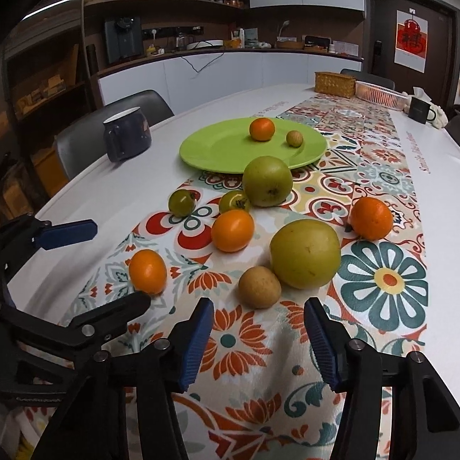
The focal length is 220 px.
To pick up the small brown fruit located at [260, 287], how wide is it across (millimeters)? Use a full sentence.
The width across the small brown fruit located at [260, 287] works out to 28 millimetres.
Find the depth of the small brown fruit located at [260, 287]. (Unit: millimeters) Use a full sentence.
In this image, the depth of the small brown fruit located at [260, 287] is roughly 134 millimetres.
How far from the camera would you say the big yellow-green fruit located at [305, 258] is (millimeters)? Use a full sentence.
The big yellow-green fruit located at [305, 258] is at a depth of 127 millimetres.
Give an estimate of the distance between the green plate located at [220, 149] and the small brown fruit located at [260, 287]. (Unit: millimeters) Use a full sentence.
The segment joining the green plate and the small brown fruit located at [260, 287] has a length of 249 millimetres.
What is the depth value of the green plate (millimeters)? Use a full sentence.
The green plate appears at a camera distance of 306 millimetres.
